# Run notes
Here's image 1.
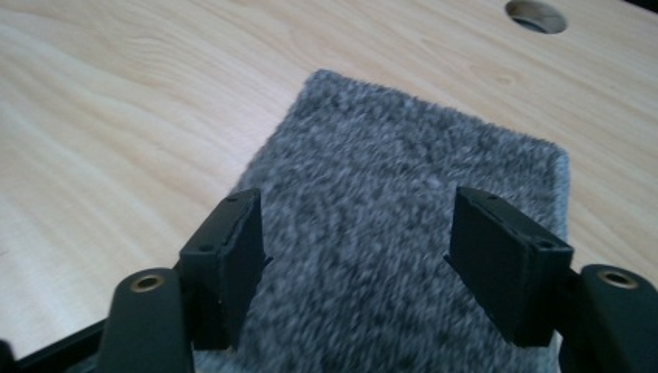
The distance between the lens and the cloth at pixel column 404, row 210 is 6 inches.
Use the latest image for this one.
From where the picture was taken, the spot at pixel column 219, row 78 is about 8 inches away.
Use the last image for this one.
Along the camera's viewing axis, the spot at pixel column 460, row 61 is 9 inches out.
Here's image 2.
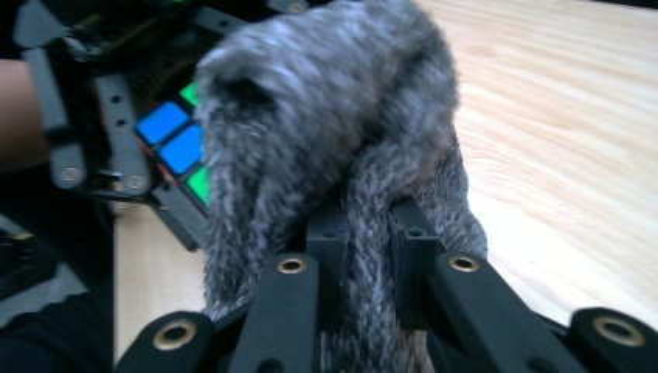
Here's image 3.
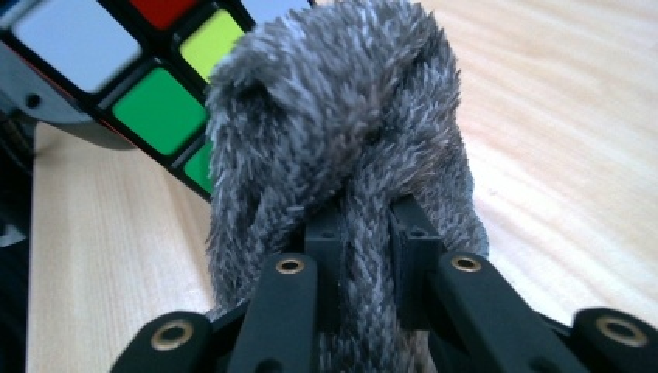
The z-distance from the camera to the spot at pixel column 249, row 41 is 3 inches.
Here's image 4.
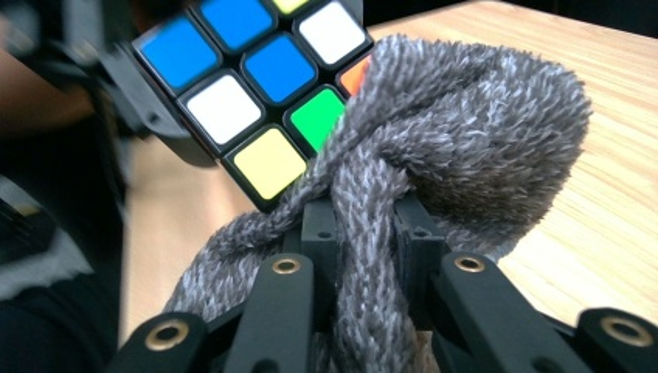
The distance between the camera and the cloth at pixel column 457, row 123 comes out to 3 inches.
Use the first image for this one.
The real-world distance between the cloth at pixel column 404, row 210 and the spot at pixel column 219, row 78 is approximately 5 inches.
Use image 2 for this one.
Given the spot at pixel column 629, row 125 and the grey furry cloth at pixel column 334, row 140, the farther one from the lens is the spot at pixel column 629, row 125.
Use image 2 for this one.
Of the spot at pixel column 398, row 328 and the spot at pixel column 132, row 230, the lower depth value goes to the spot at pixel column 398, row 328.
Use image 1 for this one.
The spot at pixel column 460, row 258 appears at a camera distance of 4 inches.
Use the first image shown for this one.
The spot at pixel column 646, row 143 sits 8 inches from the camera.
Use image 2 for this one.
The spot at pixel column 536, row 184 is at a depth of 9 inches.
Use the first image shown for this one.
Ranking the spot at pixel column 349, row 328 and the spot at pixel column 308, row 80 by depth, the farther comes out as the spot at pixel column 308, row 80.
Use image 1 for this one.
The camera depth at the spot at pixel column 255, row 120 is 7 inches.
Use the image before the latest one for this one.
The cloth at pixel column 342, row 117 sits 3 inches from the camera.
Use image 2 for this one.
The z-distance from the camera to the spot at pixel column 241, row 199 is 3 inches.
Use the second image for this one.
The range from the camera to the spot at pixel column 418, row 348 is 3 inches.
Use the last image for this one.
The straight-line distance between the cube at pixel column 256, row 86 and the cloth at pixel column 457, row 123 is 3 inches.
